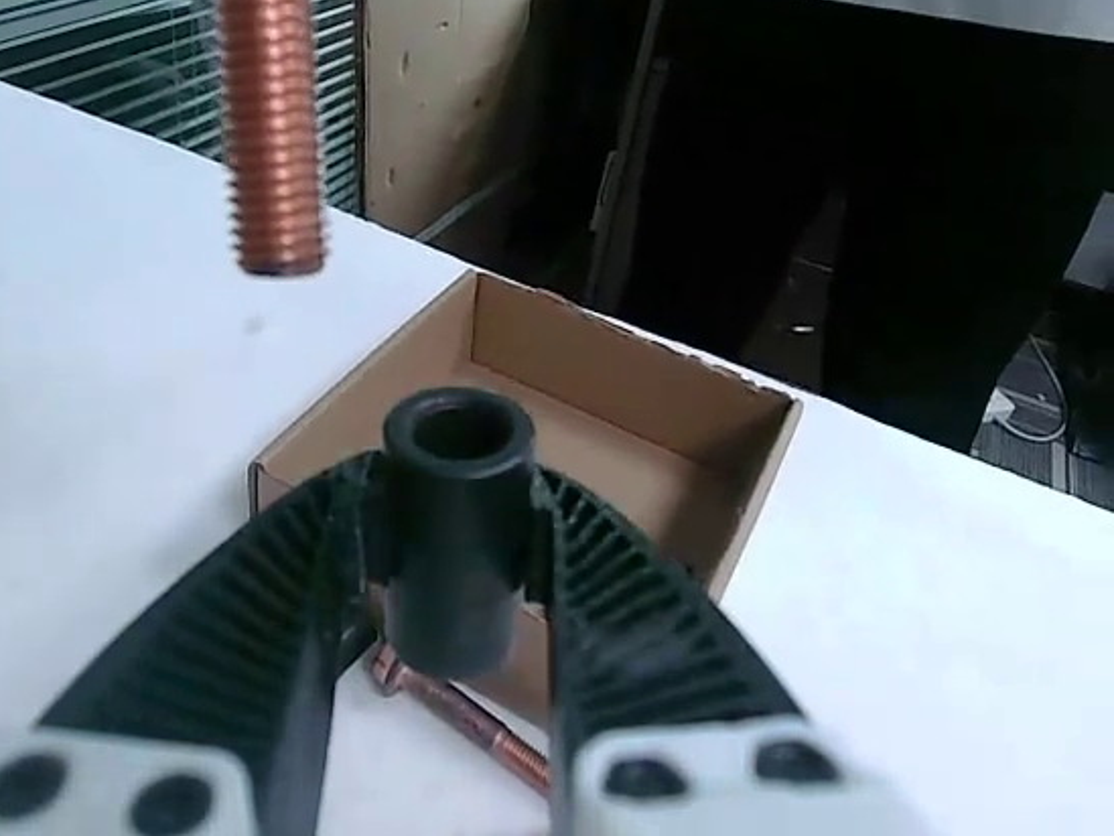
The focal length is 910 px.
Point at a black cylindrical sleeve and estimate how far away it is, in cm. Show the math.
Pixel: (461, 552)
Edge pixels: (454, 681), (462, 389)
Size in pixels = √((462 − 454)² + (681 − 389)²) = 292 px
Actual size ≈ 4.4 cm
Distance from the camera = focal length × actual size / size in pixels = 910 × 4.4 / 292 = 13.7 cm
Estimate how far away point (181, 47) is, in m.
0.996
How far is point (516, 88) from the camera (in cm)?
157.0
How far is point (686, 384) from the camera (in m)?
0.388
